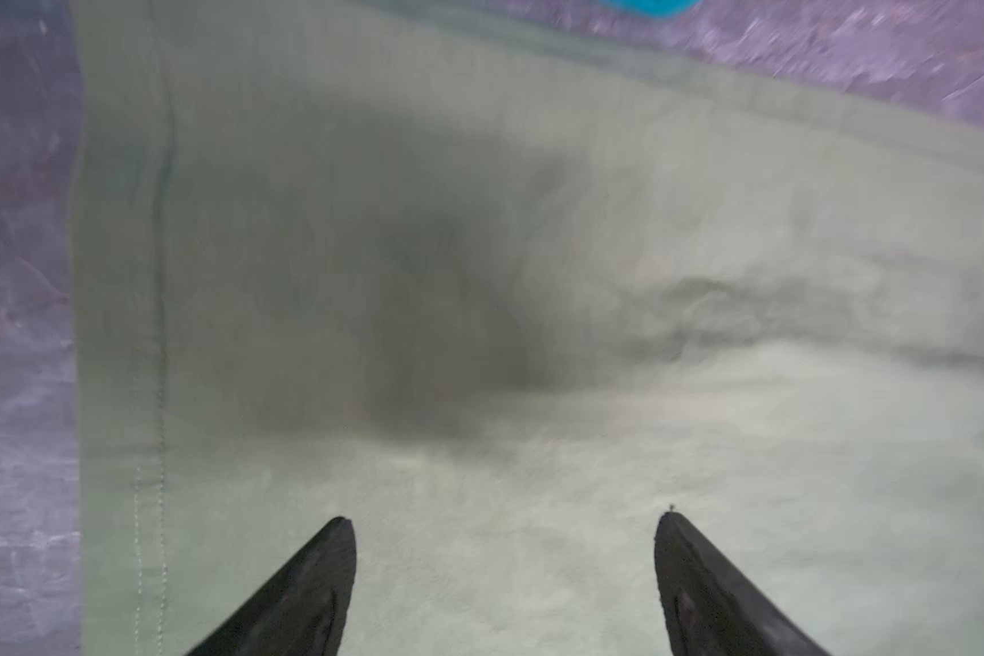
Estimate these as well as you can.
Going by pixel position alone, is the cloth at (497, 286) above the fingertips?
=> Yes.
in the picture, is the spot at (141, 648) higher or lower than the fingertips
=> In the picture, the spot at (141, 648) appears lower than the fingertips.
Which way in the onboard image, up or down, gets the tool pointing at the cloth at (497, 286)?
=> The answer is up.
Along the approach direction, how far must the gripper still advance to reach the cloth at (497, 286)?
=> 7.2 cm forward.
